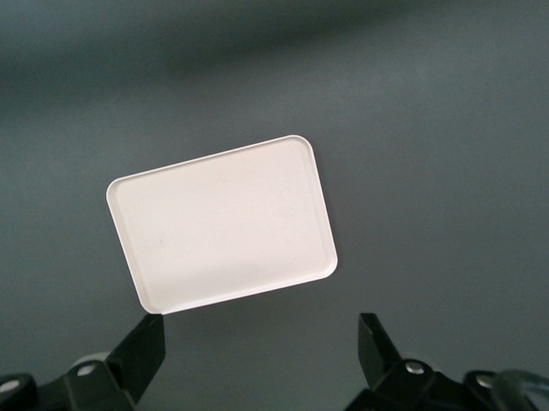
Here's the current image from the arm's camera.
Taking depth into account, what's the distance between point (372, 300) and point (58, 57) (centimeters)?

~71.5 cm

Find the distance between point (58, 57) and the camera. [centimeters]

~56.6 cm

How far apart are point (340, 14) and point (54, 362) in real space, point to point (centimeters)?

~84.9 cm

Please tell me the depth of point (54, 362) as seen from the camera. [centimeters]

~65.0 cm

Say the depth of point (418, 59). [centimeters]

~57.0 cm

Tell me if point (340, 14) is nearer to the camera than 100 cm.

yes

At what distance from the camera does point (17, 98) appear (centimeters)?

~57.6 cm

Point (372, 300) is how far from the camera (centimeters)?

~63.4 cm

